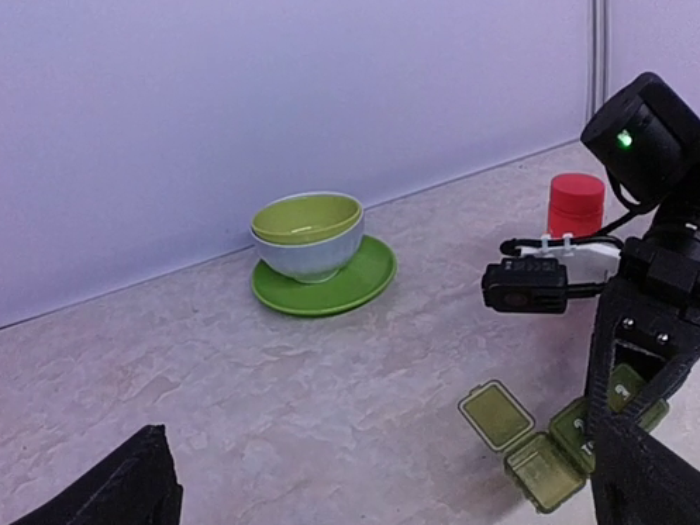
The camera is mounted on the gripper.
What lateral direction should the gripper take to approach the red bottle? Answer: right
Does a forward move of 62 cm take the gripper's fingertips past the red bottle? Answer: Yes.
